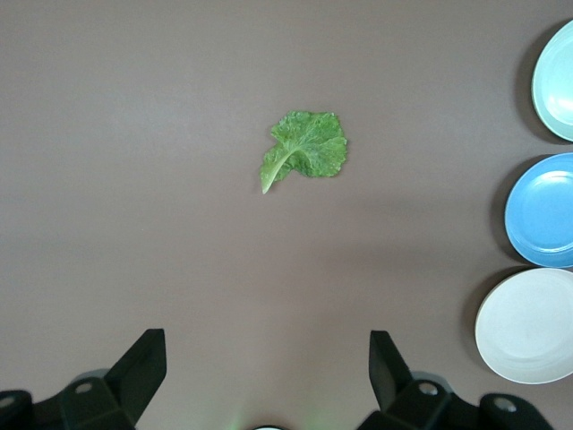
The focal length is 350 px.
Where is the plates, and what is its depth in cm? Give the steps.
Location: (544, 213)
Edge pixels: (538, 162), (538, 265)
Span in pixels = 265 − 162 = 103 px
Actual span ≈ 17.9 cm
Depth = focal length × actual span / span in pixels = 350 × 17.9 / 103 = 60.8 cm
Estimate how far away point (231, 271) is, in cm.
63.9
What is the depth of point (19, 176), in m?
0.616
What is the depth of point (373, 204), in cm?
61.1
